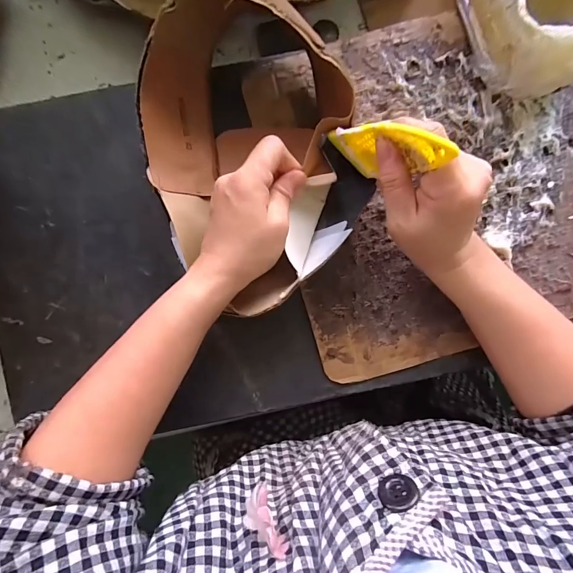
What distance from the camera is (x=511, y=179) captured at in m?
0.299

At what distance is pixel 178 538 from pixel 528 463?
222 mm

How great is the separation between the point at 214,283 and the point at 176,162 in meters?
0.117

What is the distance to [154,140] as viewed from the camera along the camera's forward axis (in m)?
0.274

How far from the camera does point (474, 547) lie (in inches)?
6.68

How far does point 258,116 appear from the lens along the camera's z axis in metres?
0.302

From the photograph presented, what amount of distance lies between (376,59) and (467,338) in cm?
25.1

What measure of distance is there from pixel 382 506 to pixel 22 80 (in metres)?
0.449

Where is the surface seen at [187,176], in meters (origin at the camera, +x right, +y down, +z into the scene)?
(-0.080, -0.089, 0.282)

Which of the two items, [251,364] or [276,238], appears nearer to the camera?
[276,238]

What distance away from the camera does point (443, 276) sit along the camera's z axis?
0.256m

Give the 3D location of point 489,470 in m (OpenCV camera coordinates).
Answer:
(0.140, 0.126, 0.238)

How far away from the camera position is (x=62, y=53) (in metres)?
0.329

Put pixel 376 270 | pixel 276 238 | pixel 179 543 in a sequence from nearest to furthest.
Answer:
pixel 179 543
pixel 276 238
pixel 376 270

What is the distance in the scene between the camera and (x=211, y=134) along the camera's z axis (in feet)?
0.976

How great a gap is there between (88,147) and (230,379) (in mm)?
239

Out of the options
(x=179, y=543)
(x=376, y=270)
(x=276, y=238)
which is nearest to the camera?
(x=179, y=543)

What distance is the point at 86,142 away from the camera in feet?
0.999

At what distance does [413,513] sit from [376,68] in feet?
1.061

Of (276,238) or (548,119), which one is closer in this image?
(276,238)

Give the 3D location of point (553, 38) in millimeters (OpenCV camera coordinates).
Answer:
(185, -172, 245)

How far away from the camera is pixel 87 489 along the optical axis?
0.191m
